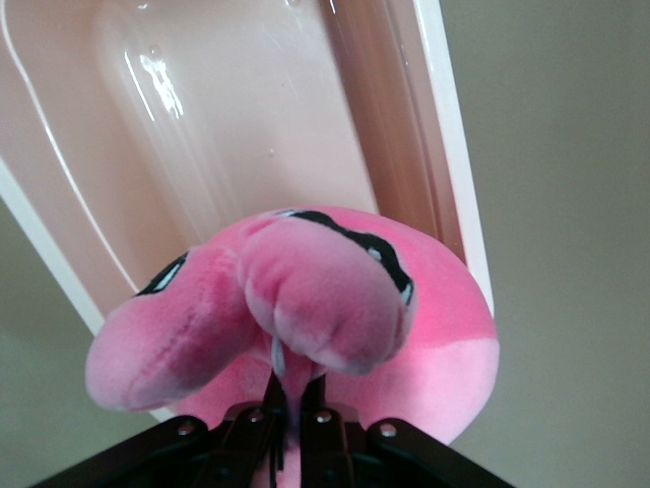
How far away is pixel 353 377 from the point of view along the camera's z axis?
15.5cm

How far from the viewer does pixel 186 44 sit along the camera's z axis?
0.301m

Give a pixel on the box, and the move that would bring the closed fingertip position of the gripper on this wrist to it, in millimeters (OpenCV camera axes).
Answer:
(254, 122), offset (-50, -162, 161)

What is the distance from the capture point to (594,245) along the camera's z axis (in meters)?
0.381

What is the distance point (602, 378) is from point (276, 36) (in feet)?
1.627

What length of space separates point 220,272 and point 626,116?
38.1cm

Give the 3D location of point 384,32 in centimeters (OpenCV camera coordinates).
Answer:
(4.1, -15.6, 28.5)

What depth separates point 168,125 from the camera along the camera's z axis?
12.62 inches

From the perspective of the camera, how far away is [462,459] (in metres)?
0.098

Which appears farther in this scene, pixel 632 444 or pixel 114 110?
pixel 632 444

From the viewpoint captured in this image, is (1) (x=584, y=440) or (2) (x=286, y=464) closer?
(2) (x=286, y=464)

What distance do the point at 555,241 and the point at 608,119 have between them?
4.53 inches

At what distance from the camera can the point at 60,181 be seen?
0.740 ft

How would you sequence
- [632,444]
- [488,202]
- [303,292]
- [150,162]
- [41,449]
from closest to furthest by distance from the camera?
[303,292], [150,162], [488,202], [41,449], [632,444]

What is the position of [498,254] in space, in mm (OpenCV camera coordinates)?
(166, 9, 381)

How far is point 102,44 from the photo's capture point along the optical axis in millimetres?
292

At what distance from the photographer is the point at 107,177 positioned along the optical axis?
0.882ft

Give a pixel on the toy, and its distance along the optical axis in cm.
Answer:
(305,295), 10.6 cm
